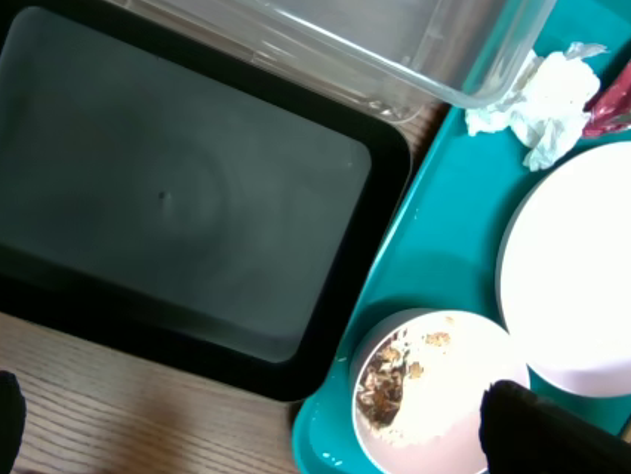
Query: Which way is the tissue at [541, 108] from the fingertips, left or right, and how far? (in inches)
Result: 7.4 right
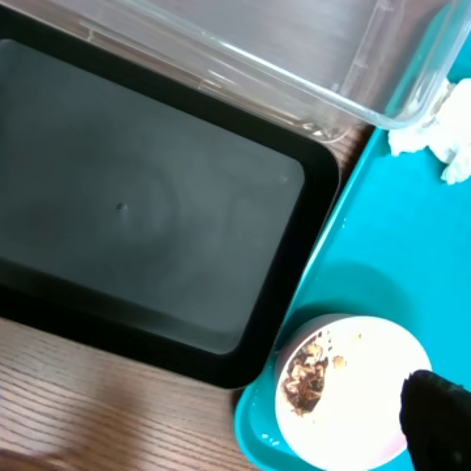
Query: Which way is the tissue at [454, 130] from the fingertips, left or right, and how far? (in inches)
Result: 7.4 right
